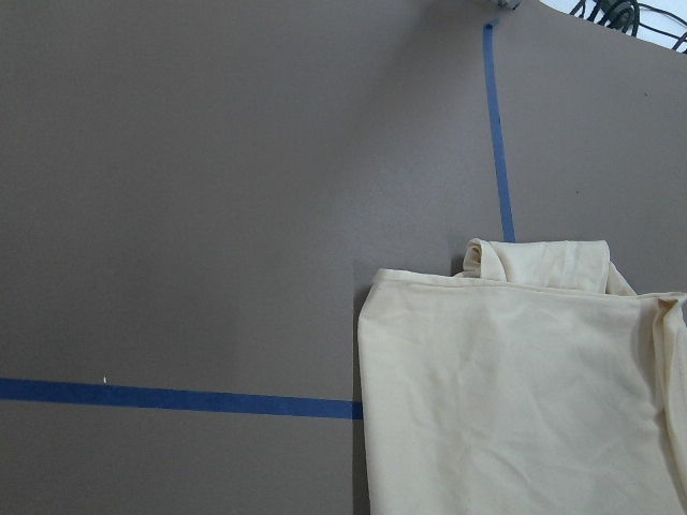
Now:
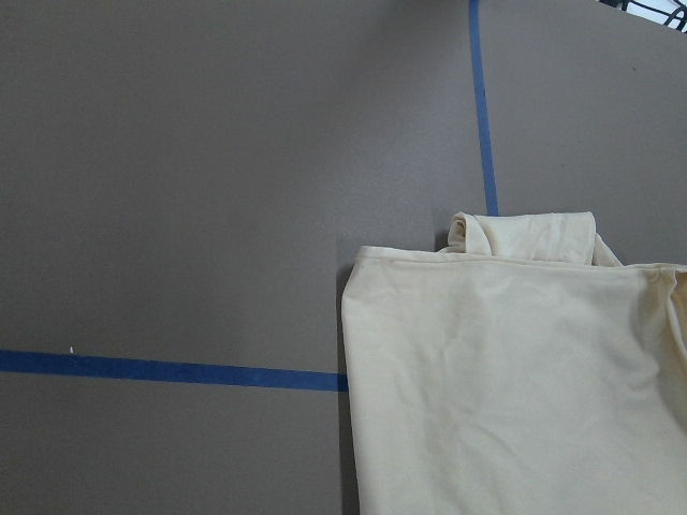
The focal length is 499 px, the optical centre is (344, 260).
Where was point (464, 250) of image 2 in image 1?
[479, 275]
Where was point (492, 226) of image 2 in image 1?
[507, 253]
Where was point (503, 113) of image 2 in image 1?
[520, 141]
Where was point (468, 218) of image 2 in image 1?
[483, 244]
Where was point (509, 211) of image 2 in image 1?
[525, 238]
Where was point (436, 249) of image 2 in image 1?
[452, 273]
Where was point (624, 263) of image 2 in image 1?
[637, 292]
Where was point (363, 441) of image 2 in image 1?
[377, 462]
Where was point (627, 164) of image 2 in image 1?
[642, 193]
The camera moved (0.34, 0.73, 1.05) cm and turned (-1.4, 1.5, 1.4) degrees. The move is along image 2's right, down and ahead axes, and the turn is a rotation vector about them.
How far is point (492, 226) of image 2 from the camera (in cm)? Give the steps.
Same point in image 1: (507, 253)
Lens distortion: small
Without the rotation = (507, 253) rotated by (1.4, -1.5, -1.4) degrees = (492, 237)
Shift in y = 237 - 226 = 11 px
Pixels from centre = 237 - 260 = -23 px
Depth = (focal length × move down - pixels from centre × move ahead) / shift = (499 × 0.73 - (-23) × 1.05) / 11 = (364.27 - (-24.15)) / 11 = 388.42 / 11 = 35.3 cm
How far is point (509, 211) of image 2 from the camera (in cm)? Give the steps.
Same point in image 1: (525, 238)
Lens distortion: small
Without the rotation = (525, 238) rotated by (1.4, -1.5, -1.4) degrees = (510, 222)
Shift in y = 222 - 211 = 11 px
Pixels from centre = 222 - 260 = -38 px
Depth = (focal length × move down - pixels from centre × move ahead) / shift = (499 × 0.73 - (-38) × 1.05) / 11 = (364.27 - (-39.9)) / 11 = 404.17 / 11 = 36.7 cm
